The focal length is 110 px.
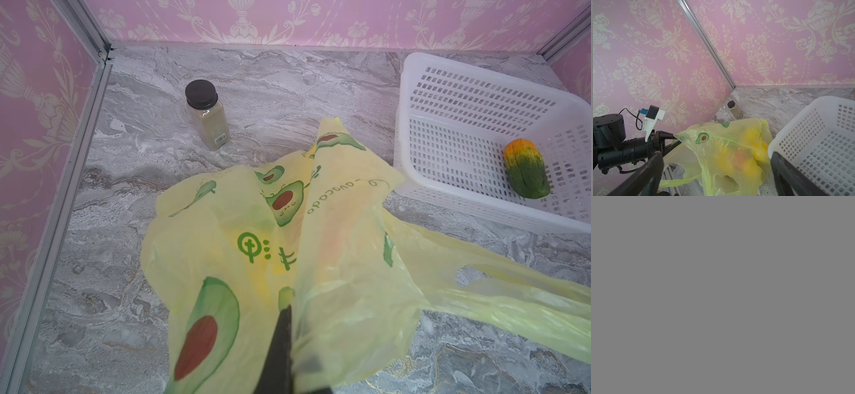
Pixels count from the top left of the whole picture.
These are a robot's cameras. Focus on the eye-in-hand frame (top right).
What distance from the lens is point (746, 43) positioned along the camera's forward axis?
0.63 m

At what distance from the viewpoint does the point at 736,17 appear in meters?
0.56

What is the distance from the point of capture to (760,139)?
0.41 metres

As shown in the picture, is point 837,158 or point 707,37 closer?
point 837,158

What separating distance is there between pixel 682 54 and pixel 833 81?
0.80 meters

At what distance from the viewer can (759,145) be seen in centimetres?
38.6

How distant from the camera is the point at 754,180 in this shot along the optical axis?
34.0 centimetres

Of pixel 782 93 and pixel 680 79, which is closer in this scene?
pixel 782 93

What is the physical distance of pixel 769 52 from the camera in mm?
588

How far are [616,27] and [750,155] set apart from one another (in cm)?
79.0

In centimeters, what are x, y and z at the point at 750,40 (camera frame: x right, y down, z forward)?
(14.1, -29.3, 60.4)

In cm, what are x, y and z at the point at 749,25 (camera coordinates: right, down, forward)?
(12.7, -33.6, 55.1)

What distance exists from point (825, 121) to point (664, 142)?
523 millimetres

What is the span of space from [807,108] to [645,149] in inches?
19.68

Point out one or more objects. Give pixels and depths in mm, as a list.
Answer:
- plastic bag (728,144): 355 mm

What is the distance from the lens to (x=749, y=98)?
74.3 centimetres

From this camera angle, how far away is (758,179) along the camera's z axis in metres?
0.35

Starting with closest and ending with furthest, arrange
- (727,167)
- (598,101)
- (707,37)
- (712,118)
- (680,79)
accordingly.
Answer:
(727,167) < (598,101) < (680,79) < (707,37) < (712,118)
